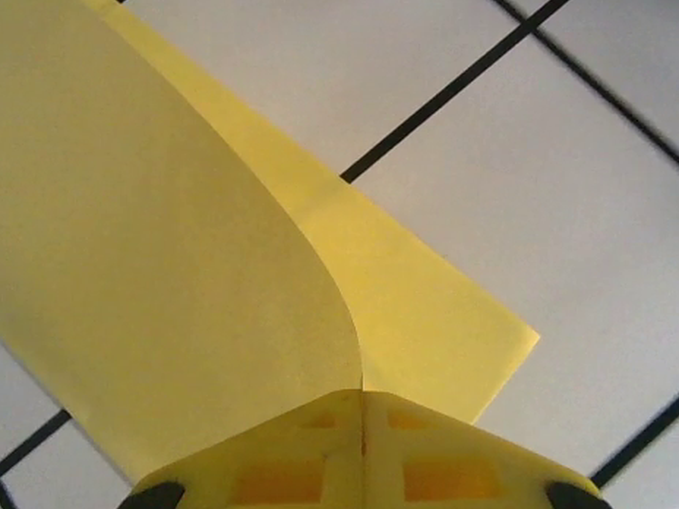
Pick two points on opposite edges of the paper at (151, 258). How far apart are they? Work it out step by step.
Physical size ≈ 9.9 cm
Opposite edges: (49, 388), (263, 119)
Apparent size = sqrt((263 - 49)^2 + (388 - 119)^2) = 344 px
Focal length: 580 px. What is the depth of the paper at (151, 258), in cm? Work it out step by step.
Depth = focal length * physical size / apparent size = 580 * 9.9 / 344 = 16.7 cm
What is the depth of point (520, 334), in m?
0.150
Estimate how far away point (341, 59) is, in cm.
17.7
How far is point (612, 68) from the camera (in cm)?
16.5
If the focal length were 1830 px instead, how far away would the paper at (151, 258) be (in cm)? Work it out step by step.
Depth = focal length * physical size / apparent size = 1830 * 9.9 / 344 = 52.7 cm
